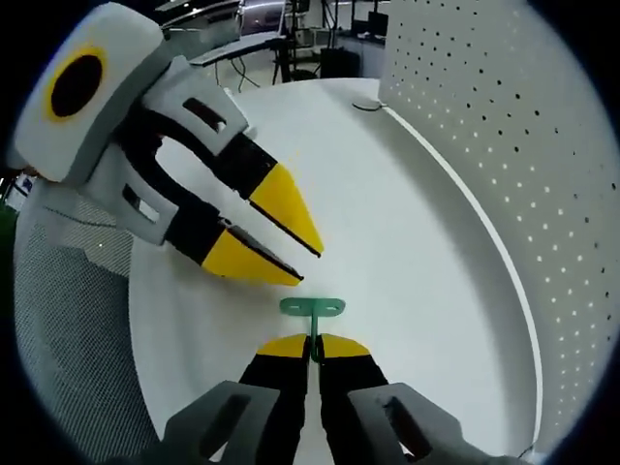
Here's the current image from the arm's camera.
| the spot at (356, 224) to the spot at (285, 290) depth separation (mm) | 29 |
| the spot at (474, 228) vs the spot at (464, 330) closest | spot at (464, 330) |
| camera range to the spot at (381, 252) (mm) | 173 |
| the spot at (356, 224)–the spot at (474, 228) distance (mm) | 148 |
